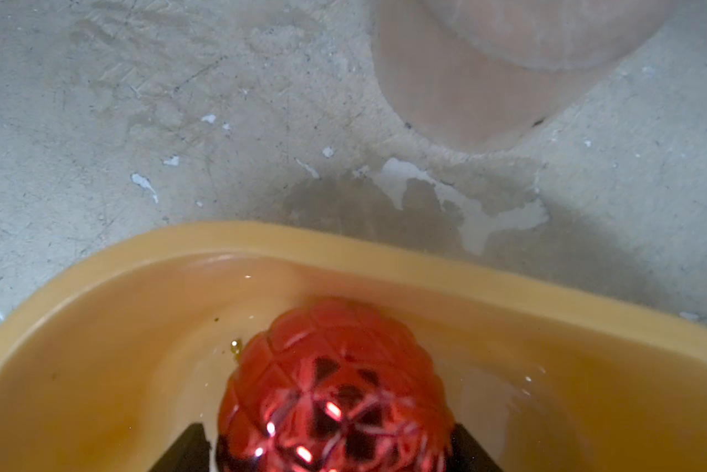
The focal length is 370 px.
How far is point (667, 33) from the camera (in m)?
0.149
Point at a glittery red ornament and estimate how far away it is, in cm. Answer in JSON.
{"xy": [336, 418], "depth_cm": 7.0}
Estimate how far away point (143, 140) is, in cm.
13.8
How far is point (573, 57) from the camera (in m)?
0.094
